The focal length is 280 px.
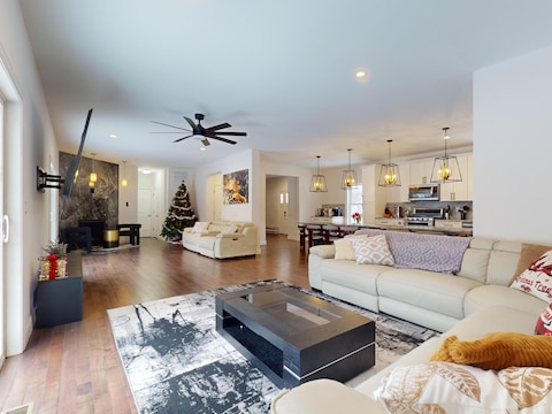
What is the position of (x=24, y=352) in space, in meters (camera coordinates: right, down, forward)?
(-1.97, 1.14, 2.25)

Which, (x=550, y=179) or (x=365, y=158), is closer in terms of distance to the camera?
(x=550, y=179)

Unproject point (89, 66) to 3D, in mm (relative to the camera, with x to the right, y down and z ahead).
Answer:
(-1994, -1508, 3054)

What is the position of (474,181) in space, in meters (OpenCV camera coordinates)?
(2.36, -0.31, 3.28)

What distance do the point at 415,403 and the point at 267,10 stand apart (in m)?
2.55

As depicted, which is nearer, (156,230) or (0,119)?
(0,119)

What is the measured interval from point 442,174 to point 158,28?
16.3 ft

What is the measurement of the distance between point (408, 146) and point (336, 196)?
3.63m

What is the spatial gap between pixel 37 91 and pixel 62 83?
41 cm

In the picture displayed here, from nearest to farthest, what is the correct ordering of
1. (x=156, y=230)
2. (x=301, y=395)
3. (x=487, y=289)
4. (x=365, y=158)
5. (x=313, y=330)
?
1. (x=301, y=395)
2. (x=313, y=330)
3. (x=487, y=289)
4. (x=365, y=158)
5. (x=156, y=230)

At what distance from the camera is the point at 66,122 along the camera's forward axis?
5.05m

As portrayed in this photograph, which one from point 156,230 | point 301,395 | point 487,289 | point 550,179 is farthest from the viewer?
point 156,230

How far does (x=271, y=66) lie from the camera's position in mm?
3059

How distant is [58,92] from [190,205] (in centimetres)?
650

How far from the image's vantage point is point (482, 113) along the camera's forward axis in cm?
320

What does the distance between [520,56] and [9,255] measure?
4988mm

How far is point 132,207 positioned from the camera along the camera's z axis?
937 cm

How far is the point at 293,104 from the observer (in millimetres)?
4174

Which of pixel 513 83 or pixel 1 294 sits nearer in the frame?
pixel 1 294

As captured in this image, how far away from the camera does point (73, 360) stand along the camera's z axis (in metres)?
2.15

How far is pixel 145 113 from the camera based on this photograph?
4499 millimetres

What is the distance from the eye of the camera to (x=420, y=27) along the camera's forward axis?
237 cm

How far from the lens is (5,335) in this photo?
217 centimetres
